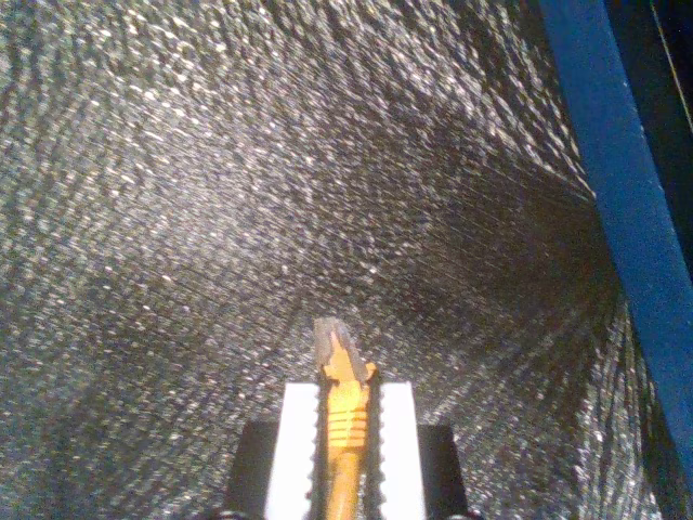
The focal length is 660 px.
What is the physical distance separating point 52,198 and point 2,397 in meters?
0.101

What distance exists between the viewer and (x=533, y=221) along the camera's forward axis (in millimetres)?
394

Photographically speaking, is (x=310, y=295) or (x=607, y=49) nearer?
(x=310, y=295)

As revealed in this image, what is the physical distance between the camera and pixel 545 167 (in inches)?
15.86

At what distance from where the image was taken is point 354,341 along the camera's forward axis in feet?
1.177

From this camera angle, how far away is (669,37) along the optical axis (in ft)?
1.437

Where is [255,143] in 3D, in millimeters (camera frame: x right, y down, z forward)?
(-55, -63, 367)

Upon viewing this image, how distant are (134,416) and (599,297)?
26.7cm

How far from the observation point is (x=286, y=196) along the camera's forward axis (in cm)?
36.6

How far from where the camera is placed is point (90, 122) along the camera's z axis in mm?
350

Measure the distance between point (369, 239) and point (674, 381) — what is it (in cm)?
22.9

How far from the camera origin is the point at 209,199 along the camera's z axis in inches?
14.06

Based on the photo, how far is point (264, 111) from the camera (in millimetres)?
370

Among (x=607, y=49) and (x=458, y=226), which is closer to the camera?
(x=458, y=226)

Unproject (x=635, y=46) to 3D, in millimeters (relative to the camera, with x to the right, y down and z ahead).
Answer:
(193, -146, 457)

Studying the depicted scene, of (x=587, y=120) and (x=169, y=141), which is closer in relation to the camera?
(x=169, y=141)

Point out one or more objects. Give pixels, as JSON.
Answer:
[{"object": "cable", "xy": [344, 418]}]

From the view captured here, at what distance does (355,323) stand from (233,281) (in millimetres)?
70
